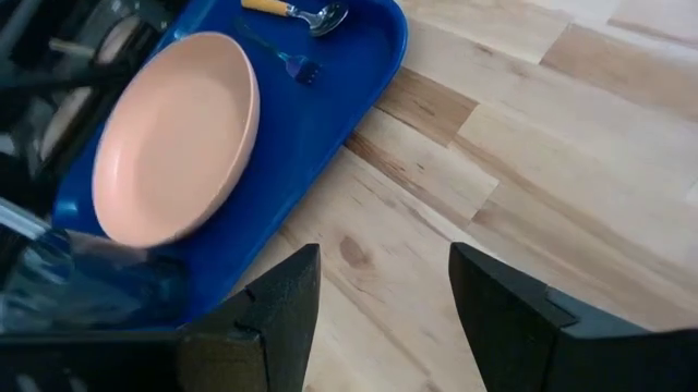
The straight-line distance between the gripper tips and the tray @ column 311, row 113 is 26.4 cm.
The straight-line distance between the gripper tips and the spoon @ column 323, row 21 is 32.9 cm.
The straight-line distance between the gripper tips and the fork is 30.1 cm.
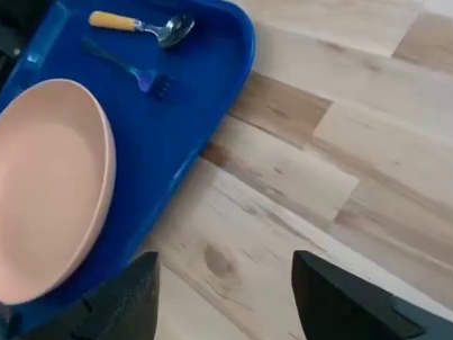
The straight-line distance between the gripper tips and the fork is 30.5 cm.
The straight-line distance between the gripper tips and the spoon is 33.5 cm.
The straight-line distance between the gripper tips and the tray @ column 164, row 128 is 27.1 cm.
